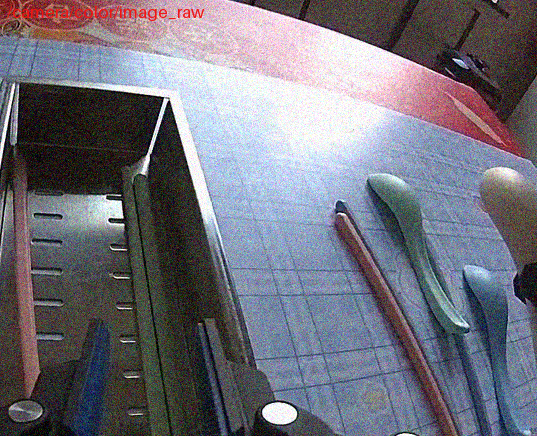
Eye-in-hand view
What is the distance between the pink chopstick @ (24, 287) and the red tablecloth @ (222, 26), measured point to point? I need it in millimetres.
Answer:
375
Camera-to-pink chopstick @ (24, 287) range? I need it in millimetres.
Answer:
155
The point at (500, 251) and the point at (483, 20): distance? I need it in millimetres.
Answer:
1600
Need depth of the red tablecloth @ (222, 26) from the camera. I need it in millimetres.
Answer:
440
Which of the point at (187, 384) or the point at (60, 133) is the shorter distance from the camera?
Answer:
point at (187, 384)
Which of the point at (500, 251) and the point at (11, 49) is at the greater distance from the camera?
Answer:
point at (500, 251)
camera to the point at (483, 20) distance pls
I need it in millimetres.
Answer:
1531
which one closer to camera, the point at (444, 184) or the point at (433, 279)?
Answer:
point at (433, 279)
